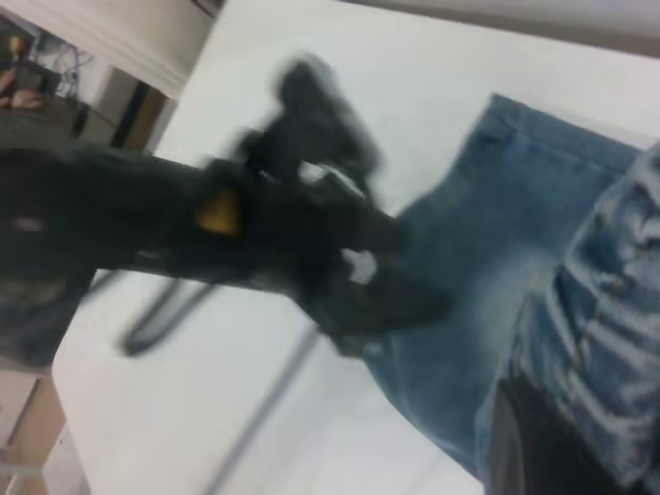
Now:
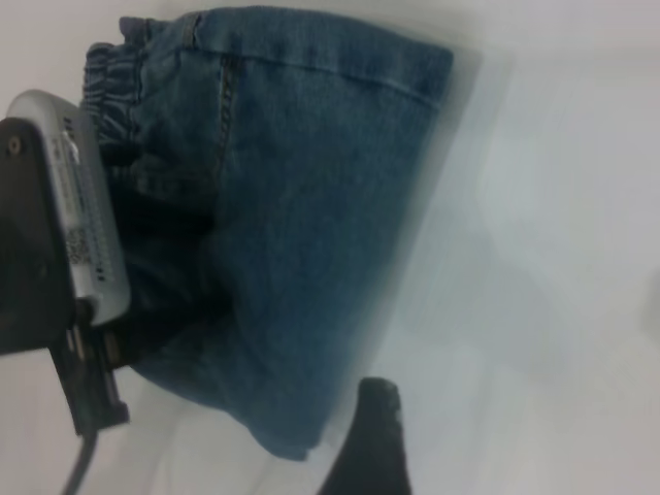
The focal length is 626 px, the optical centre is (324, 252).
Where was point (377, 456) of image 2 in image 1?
on the gripper
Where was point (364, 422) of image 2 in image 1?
on the gripper
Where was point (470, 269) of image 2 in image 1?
out of view
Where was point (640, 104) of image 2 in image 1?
out of view
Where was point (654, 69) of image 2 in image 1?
out of view
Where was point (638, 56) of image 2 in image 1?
out of view
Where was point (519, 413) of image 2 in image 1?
out of view
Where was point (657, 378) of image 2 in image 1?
out of view
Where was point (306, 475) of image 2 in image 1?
out of view
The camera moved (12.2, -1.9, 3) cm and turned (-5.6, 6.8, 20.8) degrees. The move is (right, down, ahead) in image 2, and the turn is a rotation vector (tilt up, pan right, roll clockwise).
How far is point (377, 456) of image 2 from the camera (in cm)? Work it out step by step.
In image 1: it moves with the camera, so can't triangulate
Depth by eye ≈ 9.5 cm
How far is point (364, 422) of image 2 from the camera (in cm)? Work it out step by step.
In image 1: it moves with the camera, so can't triangulate
Depth by eye ≈ 10.7 cm
